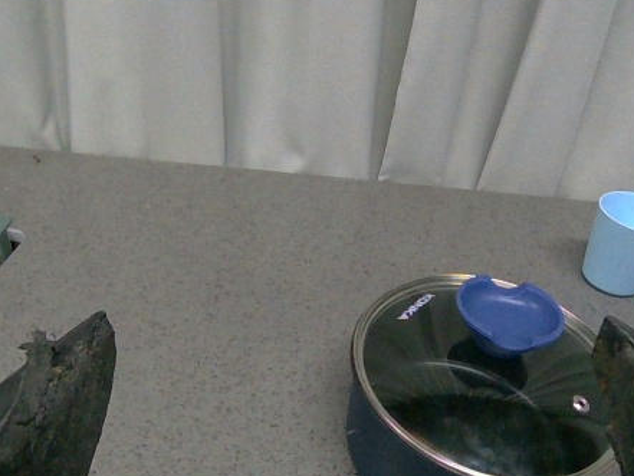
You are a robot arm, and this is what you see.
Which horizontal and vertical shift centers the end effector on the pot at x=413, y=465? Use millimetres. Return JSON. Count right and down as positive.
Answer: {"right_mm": 54, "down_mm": 204}
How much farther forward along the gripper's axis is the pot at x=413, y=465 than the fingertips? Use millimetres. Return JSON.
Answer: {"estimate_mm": 129}
